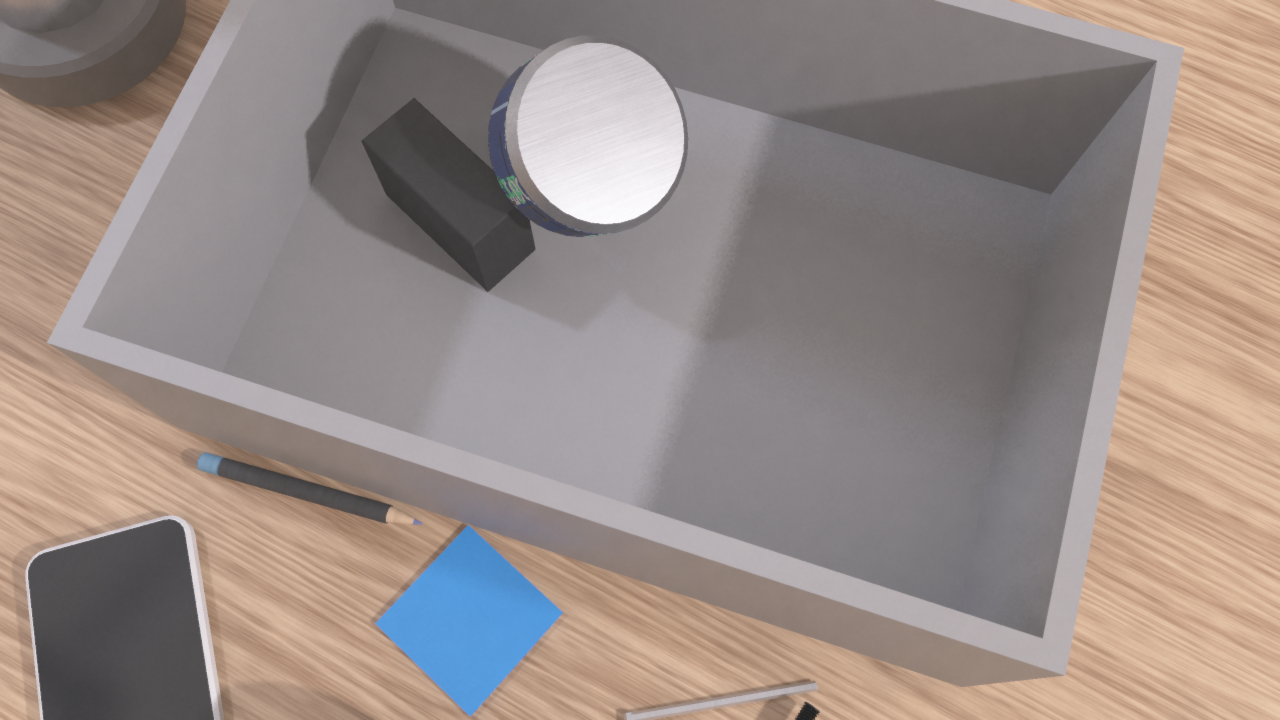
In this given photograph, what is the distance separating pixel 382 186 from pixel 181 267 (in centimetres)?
11.6

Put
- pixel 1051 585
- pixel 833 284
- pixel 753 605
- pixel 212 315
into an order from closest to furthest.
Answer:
pixel 1051 585, pixel 753 605, pixel 212 315, pixel 833 284

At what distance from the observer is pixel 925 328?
525mm

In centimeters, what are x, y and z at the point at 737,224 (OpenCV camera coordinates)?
(4.9, -6.8, 54.2)

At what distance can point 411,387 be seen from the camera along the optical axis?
51.3 centimetres

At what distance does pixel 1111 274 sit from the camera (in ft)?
1.349

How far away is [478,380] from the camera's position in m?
0.514

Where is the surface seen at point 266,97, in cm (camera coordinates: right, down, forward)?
(-16.6, -11.7, 47.7)

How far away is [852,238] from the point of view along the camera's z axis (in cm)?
54.0

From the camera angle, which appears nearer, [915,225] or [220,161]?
[220,161]

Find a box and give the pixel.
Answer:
(449,194)

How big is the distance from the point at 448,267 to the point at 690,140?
141 millimetres

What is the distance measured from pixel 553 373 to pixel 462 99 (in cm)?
16.0

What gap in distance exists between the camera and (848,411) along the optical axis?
51.1 cm

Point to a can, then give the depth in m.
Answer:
(588,137), 0.458 m

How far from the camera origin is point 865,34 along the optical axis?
48.0cm

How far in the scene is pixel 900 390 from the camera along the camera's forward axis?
0.514 metres

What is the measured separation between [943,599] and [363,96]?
383mm

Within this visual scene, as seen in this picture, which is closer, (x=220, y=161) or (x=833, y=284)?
(x=220, y=161)
